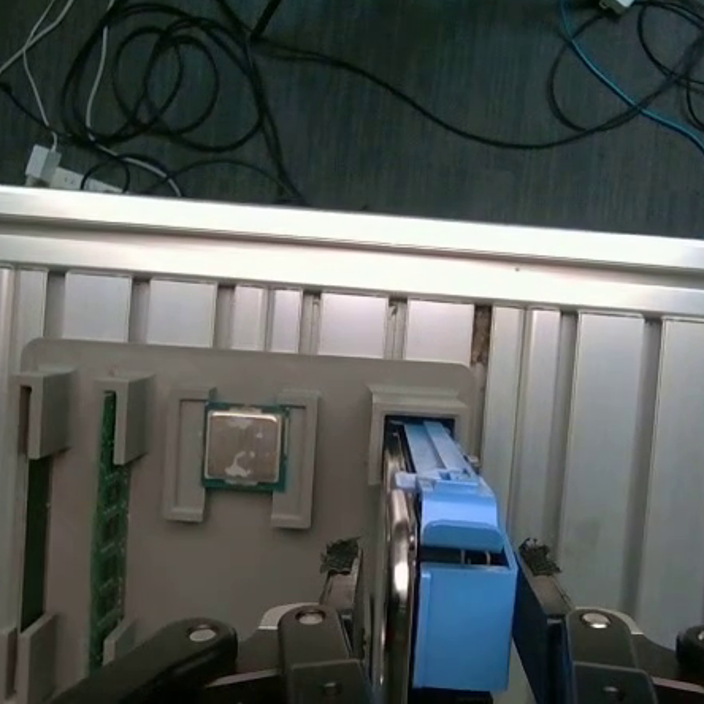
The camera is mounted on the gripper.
1. How much is the width of the processor chip, in cm?
3.4
